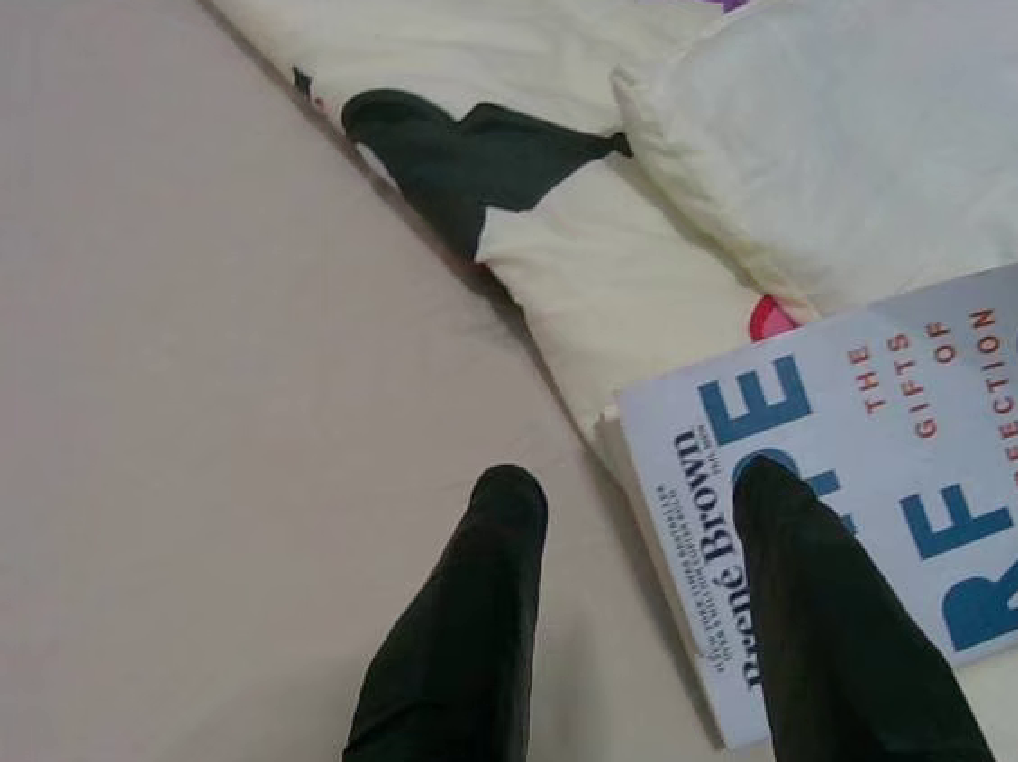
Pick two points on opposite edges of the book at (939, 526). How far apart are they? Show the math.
Physical size ≈ 13.6 cm
Opposite edges: (863, 309), (984, 654)
Size in pixels = sqrt((984 - 863)^2 + (654 - 309)^2) = 366 px
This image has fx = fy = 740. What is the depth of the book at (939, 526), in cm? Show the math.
Distance = focal length * physical size / size in pixels = 740 * 13.6 / 366 = 27.5 cm
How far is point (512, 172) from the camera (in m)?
0.36
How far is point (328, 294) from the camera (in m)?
0.37
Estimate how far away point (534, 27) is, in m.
0.42
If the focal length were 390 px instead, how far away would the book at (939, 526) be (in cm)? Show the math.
Distance = focal length * physical size / size in pixels = 390 * 13.6 / 366 = 14.5 cm
